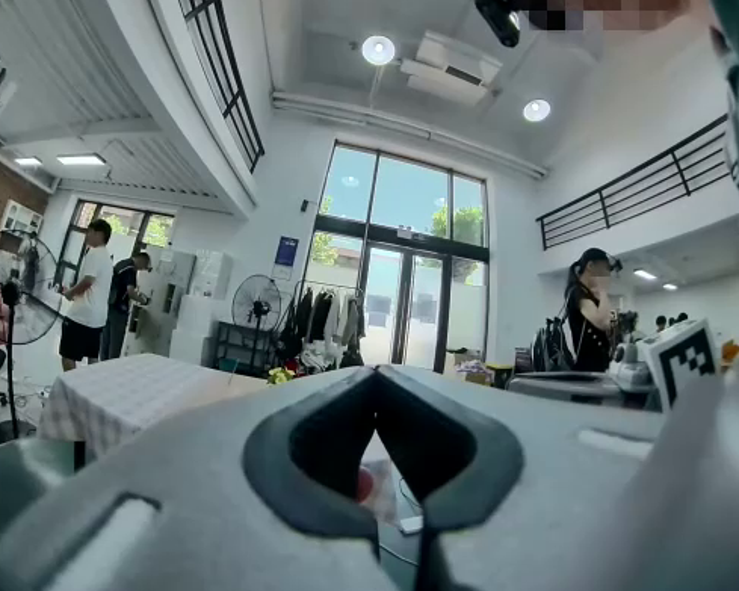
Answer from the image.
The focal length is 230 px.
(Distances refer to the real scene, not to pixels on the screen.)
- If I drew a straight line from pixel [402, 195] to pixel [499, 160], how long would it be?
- About 2.37 metres.
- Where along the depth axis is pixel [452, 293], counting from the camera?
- About 4.10 metres.
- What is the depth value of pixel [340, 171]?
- About 3.87 metres.
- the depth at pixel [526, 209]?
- About 4.23 metres.
